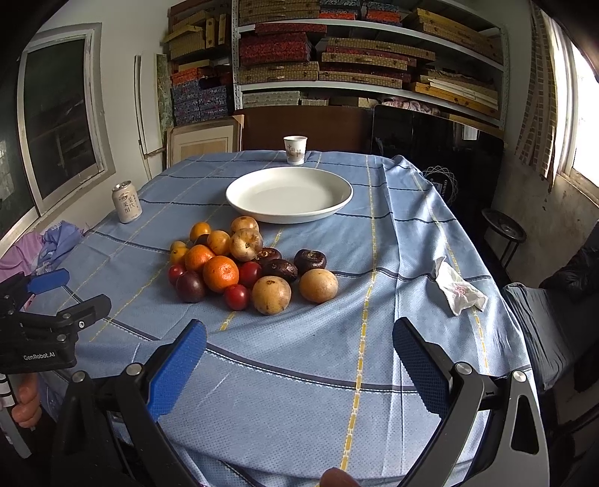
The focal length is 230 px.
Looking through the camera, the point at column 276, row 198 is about 48 cm away.
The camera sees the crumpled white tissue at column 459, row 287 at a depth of 26 cm.
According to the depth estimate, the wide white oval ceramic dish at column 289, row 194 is 49 cm from the camera.
